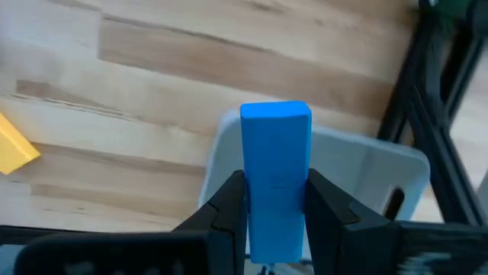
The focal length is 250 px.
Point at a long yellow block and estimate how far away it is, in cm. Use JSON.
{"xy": [19, 152], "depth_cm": 22.0}
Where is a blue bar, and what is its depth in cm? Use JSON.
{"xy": [275, 121], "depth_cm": 8.5}
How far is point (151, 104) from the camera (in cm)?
24.2
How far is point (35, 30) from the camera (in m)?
0.209
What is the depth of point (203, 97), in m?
0.249
